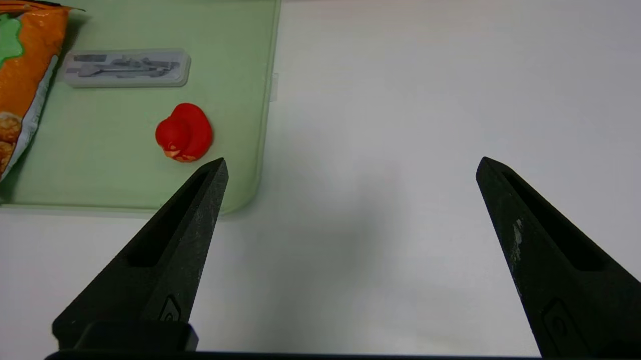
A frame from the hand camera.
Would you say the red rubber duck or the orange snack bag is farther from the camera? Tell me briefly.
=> I think the orange snack bag.
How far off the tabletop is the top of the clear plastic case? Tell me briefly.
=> Its top is 16 mm up.
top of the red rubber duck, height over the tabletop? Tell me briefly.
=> It reaches 42 mm.
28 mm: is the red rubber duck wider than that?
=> Yes
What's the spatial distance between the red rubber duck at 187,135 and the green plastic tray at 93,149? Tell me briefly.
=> About 114 mm.
